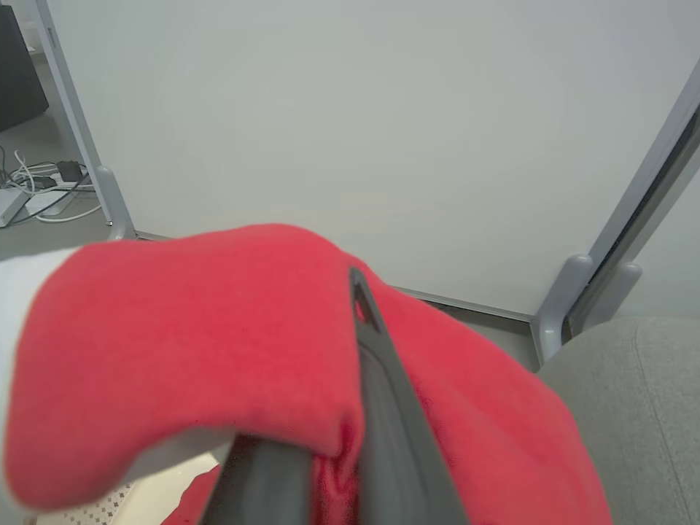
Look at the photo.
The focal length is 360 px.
Please tell me the depth of the point at (x=175, y=35) as seen from the camera.
~53.9 centimeters.
Estimate the distance that separates the point at (x=36, y=117) and the point at (x=677, y=171).
~227.0 centimeters.
Tell me how far into the scene the point at (x=550, y=254) sits, measured from the camera.
~62.7 centimeters.
What is the distance between the camera and the point at (x=677, y=171)?
~49.8 centimeters.
am i right that the point at (x=660, y=57) is further from camera than the point at (x=36, y=117)
No.
Is the point at (x=627, y=22) nearer to the point the photo was taken from than the point at (x=387, y=197)?
Yes.
Roughly how far is the point at (x=387, y=197) from the point at (x=660, y=57) in the actual scene?
~39.9 centimeters.
